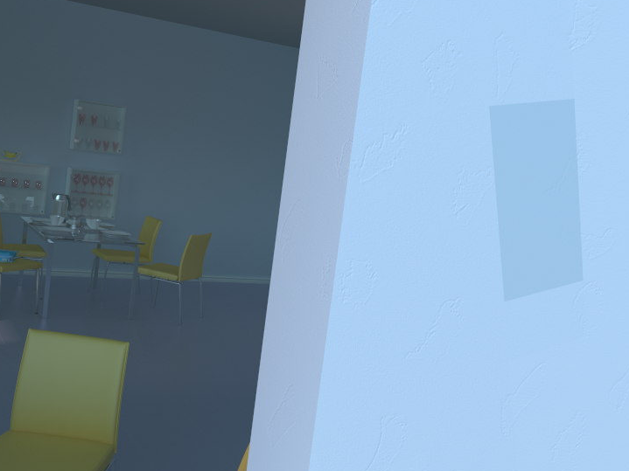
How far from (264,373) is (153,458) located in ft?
7.62

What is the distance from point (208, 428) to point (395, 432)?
279 cm

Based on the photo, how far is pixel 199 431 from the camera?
3792mm

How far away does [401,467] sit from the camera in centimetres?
123

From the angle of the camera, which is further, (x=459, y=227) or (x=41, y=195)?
(x=41, y=195)

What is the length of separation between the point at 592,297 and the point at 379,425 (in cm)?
47

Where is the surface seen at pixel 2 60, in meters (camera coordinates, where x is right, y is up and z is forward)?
(-2.71, 1.52, 6.72)

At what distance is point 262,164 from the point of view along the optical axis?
8066 millimetres

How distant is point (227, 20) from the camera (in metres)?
6.87

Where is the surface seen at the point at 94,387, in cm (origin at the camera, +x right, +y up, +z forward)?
(-73, -51, 257)

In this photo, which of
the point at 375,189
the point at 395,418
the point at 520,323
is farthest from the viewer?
the point at 520,323

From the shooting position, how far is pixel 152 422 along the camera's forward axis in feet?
12.6

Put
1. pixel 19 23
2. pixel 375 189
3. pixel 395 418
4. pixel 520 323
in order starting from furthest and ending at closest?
pixel 19 23
pixel 520 323
pixel 395 418
pixel 375 189

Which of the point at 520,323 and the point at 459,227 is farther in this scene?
the point at 520,323

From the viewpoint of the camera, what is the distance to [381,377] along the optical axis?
1.18 m

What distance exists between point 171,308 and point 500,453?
5372 mm

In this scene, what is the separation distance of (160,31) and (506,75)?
21.7ft

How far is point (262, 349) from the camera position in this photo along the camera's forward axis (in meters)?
1.30

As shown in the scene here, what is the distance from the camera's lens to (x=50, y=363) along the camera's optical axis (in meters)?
2.59

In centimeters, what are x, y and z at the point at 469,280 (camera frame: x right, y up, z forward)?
(25, -7, 124)

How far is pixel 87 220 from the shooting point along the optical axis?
20.4 ft

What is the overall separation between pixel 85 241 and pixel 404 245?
16.1 ft
